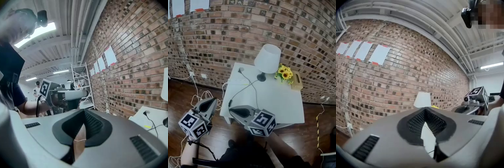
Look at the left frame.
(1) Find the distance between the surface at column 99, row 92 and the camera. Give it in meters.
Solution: Approximately 1.27 m.
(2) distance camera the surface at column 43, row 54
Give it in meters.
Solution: Roughly 1.81 m.
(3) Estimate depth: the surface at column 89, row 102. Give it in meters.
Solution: 2.26 m.
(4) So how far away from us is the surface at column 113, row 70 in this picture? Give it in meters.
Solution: Around 0.70 m.
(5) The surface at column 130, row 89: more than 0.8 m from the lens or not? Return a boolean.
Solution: False
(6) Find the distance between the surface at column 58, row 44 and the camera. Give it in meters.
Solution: It's about 1.36 m away.
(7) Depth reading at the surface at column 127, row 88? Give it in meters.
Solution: Maybe 0.51 m.
